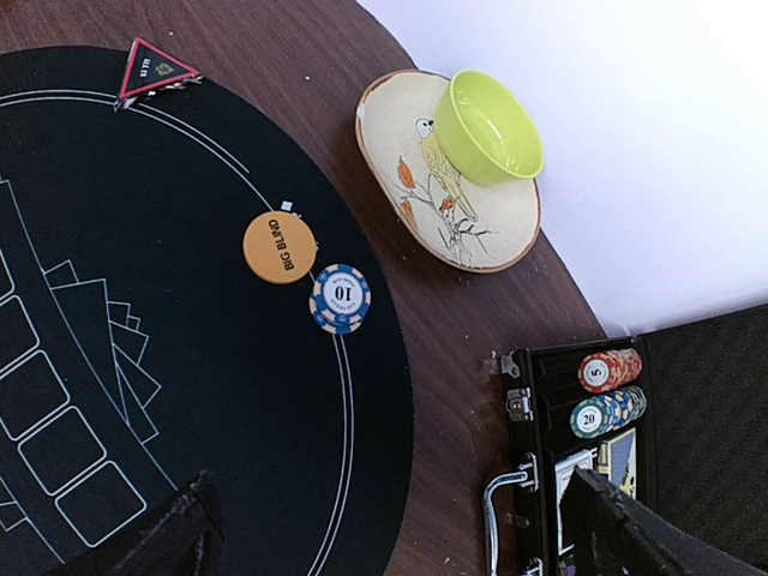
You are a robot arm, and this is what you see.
Along the approach direction, how far is the orange round disc past the fingertips? [centimetres] Roughly is fine. Digits only. 18
How far is the orange round disc displaced sideways from the gripper fingers? [centimetres] Roughly is fine. Digits only. Count right as positive. -7
How far is the red triangle marker from where the picture was taken? [centimetres] Roughly is fine. Digits only. 22
How far from the tips of my gripper is the black case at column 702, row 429? [centimetres] Roughly is fine. Digits only. 43
Left of the end effector or right of it, where's the red triangle marker? left
In the tool frame, what's the up/down move from the current aim to the red triangle marker? [centimetres] Roughly is fine. Digits only. Count up as positive. 13
